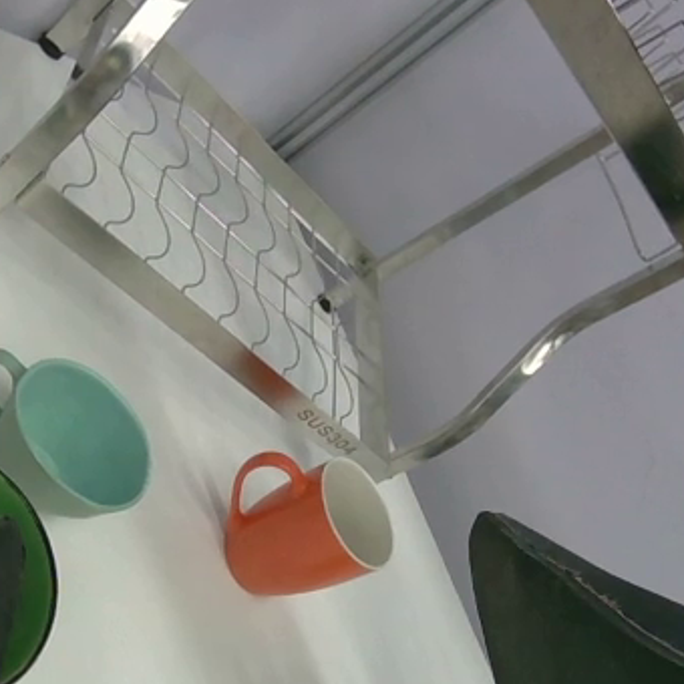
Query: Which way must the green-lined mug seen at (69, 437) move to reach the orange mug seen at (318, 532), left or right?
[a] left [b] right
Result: b
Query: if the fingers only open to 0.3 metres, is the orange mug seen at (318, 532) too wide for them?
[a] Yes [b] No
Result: b
